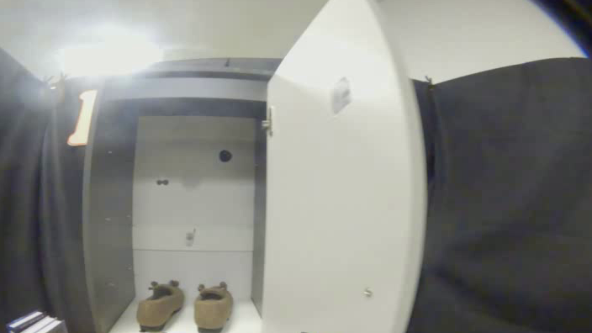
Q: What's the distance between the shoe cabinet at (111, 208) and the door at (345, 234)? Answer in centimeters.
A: 50.8 centimetres
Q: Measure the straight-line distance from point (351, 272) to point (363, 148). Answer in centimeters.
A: 12.4 centimetres
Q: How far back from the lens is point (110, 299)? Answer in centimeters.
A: 41.0 centimetres
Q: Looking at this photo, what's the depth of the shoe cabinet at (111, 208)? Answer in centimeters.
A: 49.5 centimetres
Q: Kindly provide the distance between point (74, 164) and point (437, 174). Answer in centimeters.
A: 136.0 centimetres
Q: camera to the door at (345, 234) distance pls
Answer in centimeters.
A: 24.7 centimetres
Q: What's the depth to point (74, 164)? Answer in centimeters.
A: 73.5 centimetres
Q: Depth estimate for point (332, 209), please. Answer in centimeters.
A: 27.6 centimetres
